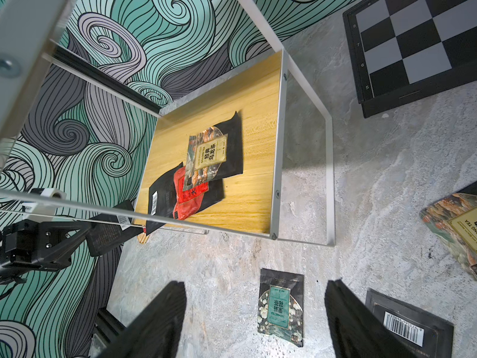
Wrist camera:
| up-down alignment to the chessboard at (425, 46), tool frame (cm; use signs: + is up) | 11 |
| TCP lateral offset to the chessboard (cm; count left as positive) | -22 |
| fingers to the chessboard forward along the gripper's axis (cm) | 23 |
